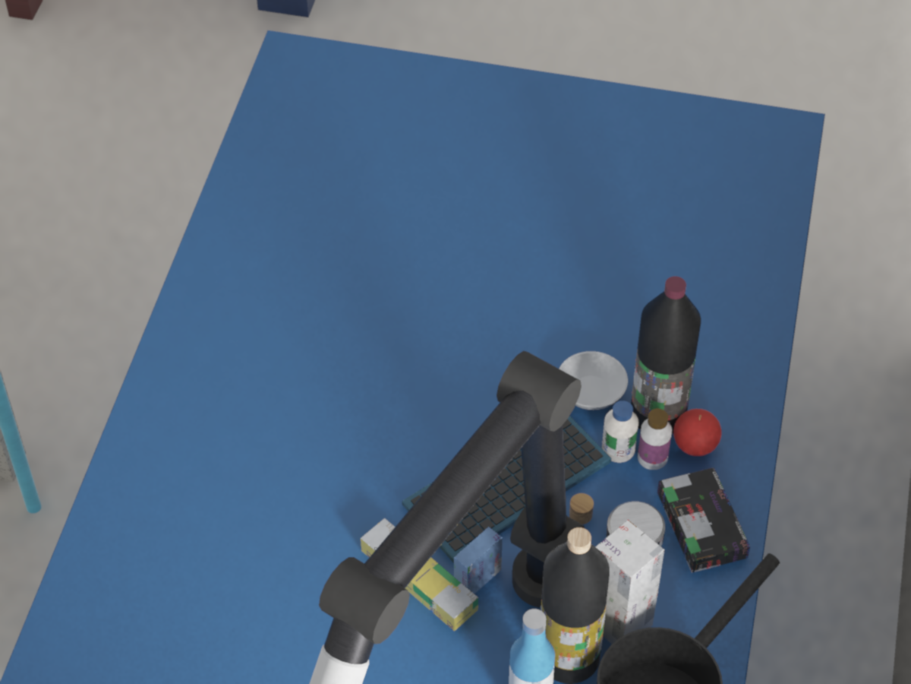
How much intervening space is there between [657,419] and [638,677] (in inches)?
15.35

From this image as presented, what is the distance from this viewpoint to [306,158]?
3.331 m

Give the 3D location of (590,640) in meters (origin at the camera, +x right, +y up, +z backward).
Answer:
(0.184, -0.406, -2.611)

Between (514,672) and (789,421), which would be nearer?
(514,672)

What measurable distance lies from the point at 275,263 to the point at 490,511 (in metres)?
0.615

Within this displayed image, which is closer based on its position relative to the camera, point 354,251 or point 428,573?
point 428,573

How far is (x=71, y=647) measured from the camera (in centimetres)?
273.3

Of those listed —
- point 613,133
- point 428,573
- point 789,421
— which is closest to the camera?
point 428,573

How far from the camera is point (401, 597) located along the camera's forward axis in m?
2.227

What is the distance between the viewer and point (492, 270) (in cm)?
317.1

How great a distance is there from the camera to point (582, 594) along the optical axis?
2.511 metres

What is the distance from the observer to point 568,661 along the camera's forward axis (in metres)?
2.645

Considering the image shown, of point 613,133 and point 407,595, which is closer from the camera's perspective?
point 407,595

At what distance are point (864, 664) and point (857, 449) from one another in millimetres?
470

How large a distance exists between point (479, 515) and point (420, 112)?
86.8 centimetres

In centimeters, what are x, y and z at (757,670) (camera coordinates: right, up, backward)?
(53.5, -58.3, -339.8)

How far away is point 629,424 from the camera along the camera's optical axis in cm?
287.1

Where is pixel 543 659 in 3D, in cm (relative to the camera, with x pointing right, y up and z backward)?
(11.6, -42.1, -254.0)

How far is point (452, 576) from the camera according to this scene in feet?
9.061

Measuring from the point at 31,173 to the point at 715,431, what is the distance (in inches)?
74.26

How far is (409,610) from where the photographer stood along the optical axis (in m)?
2.769

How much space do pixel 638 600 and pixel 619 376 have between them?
1.563 ft

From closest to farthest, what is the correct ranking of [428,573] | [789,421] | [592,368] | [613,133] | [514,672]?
[514,672]
[428,573]
[592,368]
[613,133]
[789,421]
